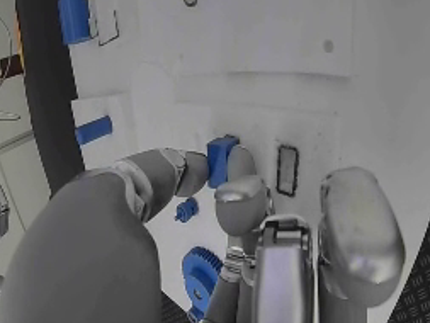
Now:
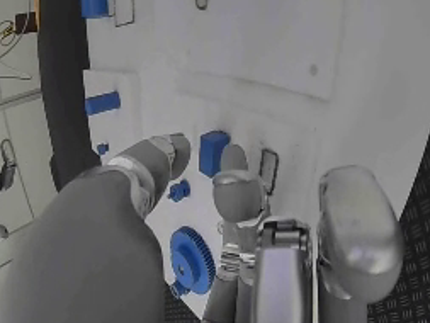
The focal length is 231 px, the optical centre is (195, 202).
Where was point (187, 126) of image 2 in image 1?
[189, 137]
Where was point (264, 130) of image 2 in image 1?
[277, 125]
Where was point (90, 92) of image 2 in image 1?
[80, 121]
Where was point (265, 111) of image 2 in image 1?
[276, 104]
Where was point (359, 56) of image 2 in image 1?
[375, 25]
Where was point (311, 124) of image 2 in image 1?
[331, 109]
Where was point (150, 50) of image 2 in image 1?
[139, 63]
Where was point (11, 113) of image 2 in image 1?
[5, 158]
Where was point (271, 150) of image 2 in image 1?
[288, 145]
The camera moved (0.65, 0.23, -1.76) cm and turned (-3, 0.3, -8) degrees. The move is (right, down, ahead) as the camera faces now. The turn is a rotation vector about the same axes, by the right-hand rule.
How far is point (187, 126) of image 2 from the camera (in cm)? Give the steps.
Same point in image 1: (189, 137)
Lens distortion: too large to triangulate
Estimated depth ≈ 17.7 cm
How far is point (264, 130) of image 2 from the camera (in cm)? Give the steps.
Same point in image 1: (277, 125)
Lens distortion: too large to triangulate
Estimated depth ≈ 12.9 cm
